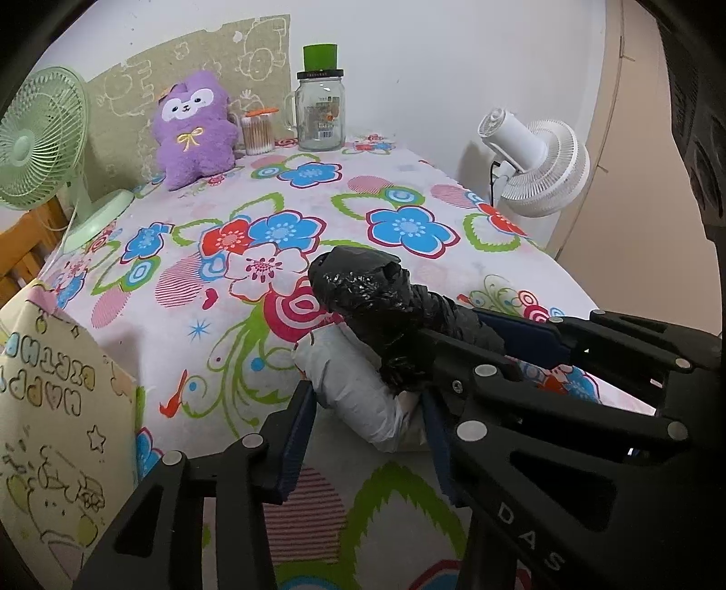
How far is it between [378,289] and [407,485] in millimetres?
89

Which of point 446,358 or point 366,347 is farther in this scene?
point 366,347

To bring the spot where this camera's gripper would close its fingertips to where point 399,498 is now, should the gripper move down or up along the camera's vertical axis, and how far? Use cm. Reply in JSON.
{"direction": "down", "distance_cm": 4.7}

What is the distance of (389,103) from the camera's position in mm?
475

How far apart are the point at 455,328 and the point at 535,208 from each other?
58.8 centimetres

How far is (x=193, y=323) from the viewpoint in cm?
16.4

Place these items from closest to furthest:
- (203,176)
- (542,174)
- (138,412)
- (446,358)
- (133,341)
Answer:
1. (446,358)
2. (138,412)
3. (133,341)
4. (203,176)
5. (542,174)

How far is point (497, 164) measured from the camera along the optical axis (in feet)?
1.732

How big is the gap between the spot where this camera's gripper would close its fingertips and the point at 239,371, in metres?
0.072

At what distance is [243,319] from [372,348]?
0.311 feet

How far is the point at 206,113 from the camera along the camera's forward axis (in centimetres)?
28.8

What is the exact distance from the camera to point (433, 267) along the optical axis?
204 mm

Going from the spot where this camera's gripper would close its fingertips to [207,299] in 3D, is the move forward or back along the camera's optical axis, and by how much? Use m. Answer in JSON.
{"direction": "forward", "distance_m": 0.047}

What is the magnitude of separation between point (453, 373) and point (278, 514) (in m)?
0.098

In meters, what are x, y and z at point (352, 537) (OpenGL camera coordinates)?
(-0.006, -0.095, -0.093)

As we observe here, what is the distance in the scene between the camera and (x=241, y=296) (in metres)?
0.180

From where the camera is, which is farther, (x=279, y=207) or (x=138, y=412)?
(x=279, y=207)

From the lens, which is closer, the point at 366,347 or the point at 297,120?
the point at 366,347

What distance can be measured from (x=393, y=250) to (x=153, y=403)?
0.202 meters

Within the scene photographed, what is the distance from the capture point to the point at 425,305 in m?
0.121

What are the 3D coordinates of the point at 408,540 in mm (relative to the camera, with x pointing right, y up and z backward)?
(19, -97, -92)

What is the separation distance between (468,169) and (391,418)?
2.583 feet

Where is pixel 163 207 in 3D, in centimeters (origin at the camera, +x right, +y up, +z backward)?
(-27.9, 15.1, -28.8)

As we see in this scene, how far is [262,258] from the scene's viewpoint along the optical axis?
8.17 inches

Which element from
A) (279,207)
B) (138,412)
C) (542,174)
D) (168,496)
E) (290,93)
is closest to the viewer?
(168,496)

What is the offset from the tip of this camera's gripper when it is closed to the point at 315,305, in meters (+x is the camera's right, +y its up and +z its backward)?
(-0.032, 0.042, -0.046)

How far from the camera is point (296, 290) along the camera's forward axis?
7.25 inches
